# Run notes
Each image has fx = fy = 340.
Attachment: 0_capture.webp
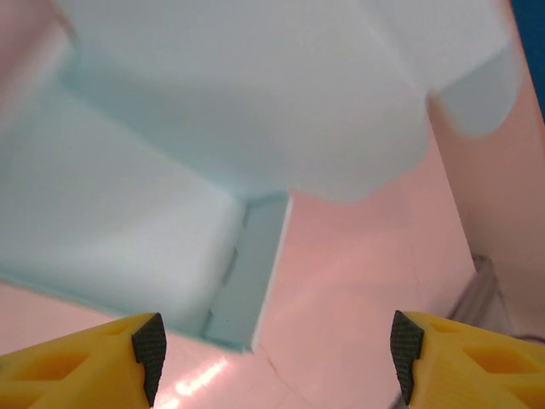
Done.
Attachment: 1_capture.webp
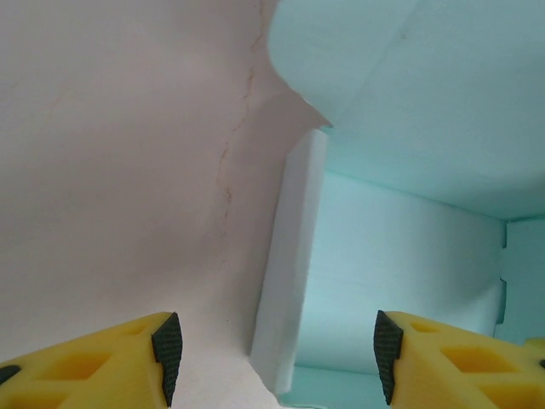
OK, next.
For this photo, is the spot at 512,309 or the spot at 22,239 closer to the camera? the spot at 22,239
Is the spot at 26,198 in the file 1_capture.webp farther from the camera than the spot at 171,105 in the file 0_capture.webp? no
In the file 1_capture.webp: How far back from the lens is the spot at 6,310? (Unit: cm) about 13.1 cm
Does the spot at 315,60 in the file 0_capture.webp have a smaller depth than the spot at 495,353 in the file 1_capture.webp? no
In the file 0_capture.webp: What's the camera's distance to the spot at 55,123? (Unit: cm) about 17.5 cm
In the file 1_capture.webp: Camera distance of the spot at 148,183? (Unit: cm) about 15.2 cm
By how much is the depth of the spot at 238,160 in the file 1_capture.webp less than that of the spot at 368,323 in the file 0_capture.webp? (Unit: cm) 15.9 cm
